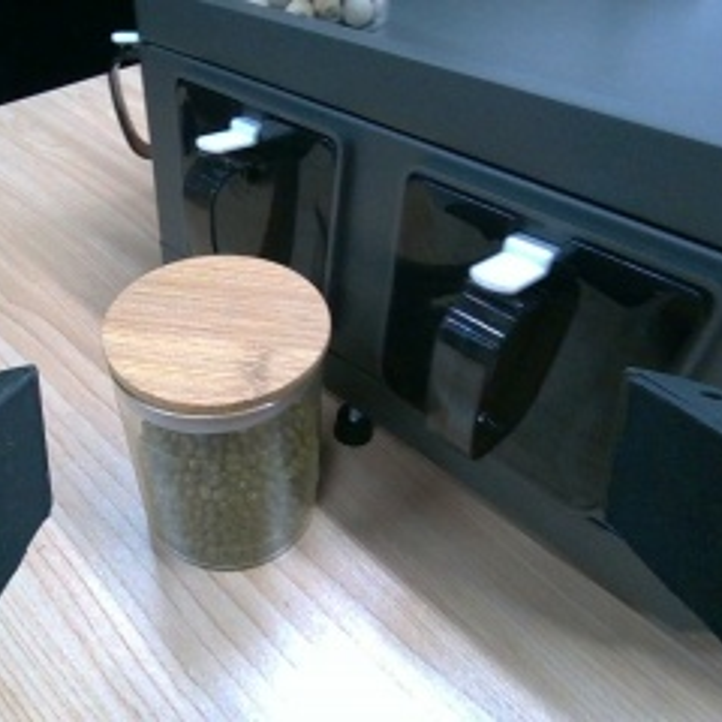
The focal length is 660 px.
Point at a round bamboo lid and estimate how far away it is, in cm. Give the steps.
Position in the image: (218, 326)
Edge pixels: (103, 335), (326, 335)
Span in the image = 326 − 103 = 223 px
True span ≈ 6.4 cm
Distance = focal length × true span ÷ span in the image = 660 × 6.4 ÷ 223 = 18.9 cm
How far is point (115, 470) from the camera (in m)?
0.26
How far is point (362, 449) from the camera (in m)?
0.27
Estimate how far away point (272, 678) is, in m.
0.20
